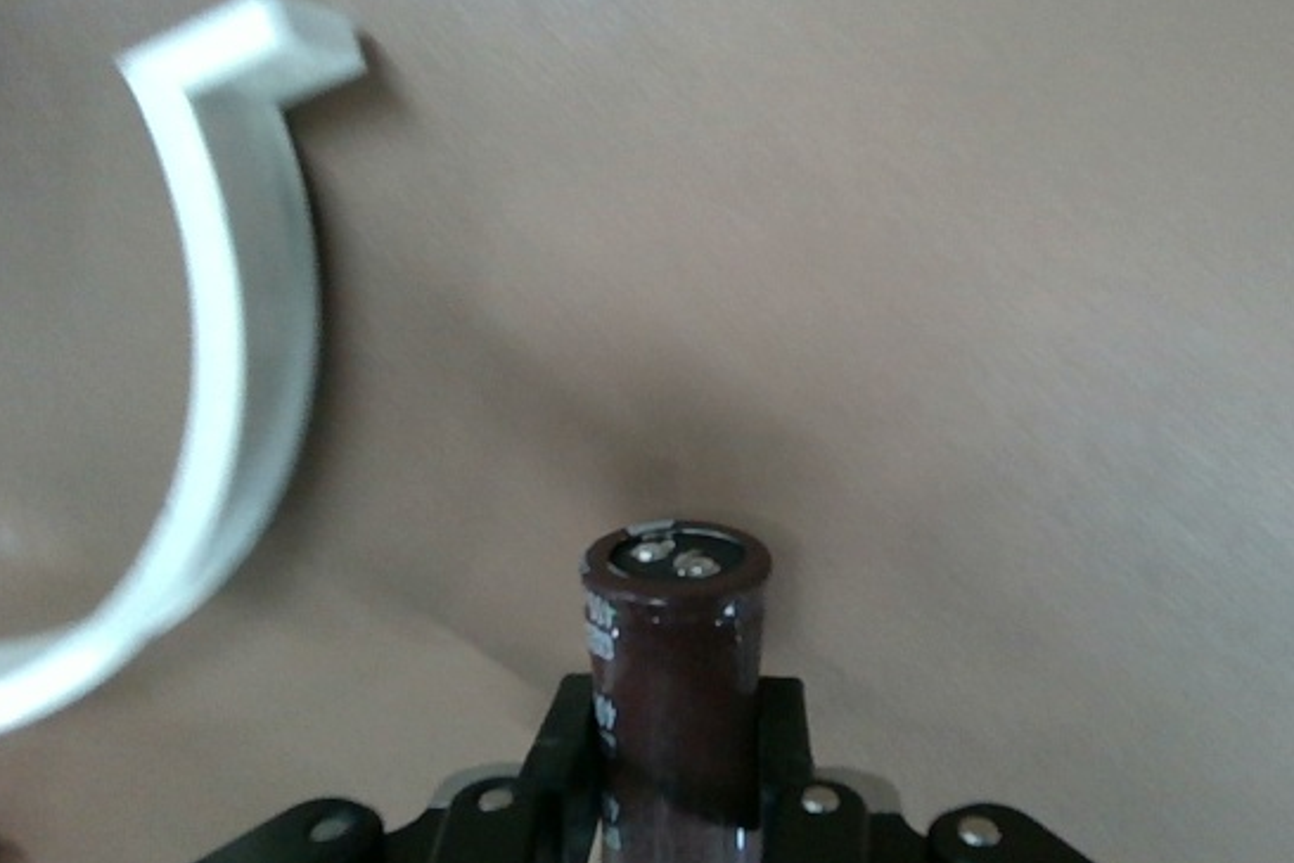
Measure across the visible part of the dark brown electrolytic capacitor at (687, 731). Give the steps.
Real size ≈ 2.4 cm
Edge pixels: (598, 731), (754, 731)
Size in the image = 754 − 598 = 156 px
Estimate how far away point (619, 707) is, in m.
0.134
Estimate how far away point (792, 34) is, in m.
0.147
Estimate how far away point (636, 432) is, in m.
0.164
